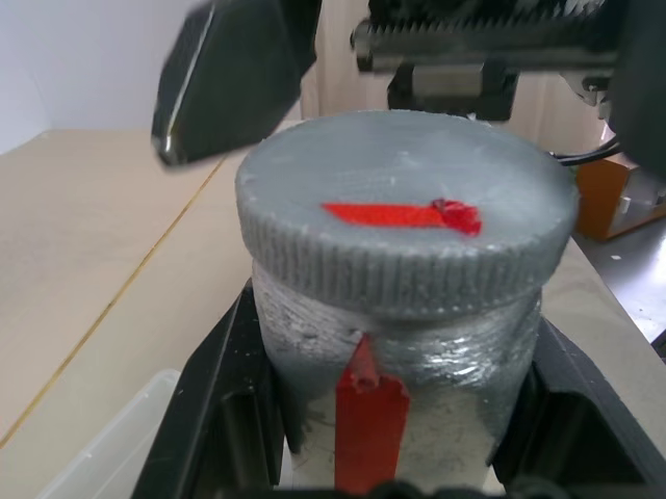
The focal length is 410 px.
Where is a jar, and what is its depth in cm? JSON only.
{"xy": [470, 361], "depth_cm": 5.4}
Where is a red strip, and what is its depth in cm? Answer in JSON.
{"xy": [366, 460], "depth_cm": 6.3}
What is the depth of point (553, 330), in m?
0.072
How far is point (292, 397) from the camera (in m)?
0.064
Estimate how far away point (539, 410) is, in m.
0.061
